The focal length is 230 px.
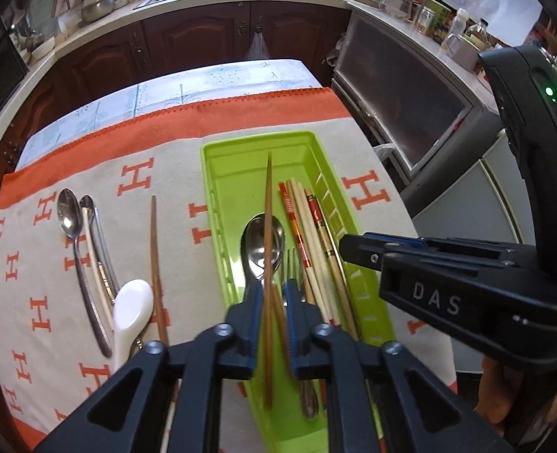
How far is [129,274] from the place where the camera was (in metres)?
0.179

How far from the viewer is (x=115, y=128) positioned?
0.814 feet

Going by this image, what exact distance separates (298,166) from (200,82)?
24.1cm

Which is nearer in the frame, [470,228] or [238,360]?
[238,360]

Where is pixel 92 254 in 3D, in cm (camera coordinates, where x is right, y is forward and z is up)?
(-18.9, 17.6, -3.0)

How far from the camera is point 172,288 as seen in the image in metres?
0.180

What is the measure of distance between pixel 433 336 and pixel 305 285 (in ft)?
0.495

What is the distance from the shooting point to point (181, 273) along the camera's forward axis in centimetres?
18.7

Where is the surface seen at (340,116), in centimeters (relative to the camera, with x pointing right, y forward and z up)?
(8.7, 28.5, 15.3)

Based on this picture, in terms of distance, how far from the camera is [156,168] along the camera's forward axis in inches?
8.95

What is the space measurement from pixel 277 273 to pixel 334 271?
51 millimetres

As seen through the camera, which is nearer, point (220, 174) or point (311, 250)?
point (311, 250)

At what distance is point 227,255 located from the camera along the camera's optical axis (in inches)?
7.58

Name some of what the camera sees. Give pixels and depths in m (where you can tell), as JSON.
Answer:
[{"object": "lime green tray", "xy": [215, 197]}, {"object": "white ceramic spoon", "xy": [132, 305], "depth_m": 0.157}, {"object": "grey cabinet", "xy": [404, 112], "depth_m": 0.514}, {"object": "metal spoon", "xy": [254, 246], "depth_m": 0.193}, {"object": "brown chopstick", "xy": [269, 212]}]

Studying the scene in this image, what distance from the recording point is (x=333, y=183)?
19.5cm

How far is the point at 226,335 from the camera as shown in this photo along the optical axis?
72mm

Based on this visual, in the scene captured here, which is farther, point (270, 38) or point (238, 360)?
point (270, 38)

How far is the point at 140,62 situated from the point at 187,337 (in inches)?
32.19
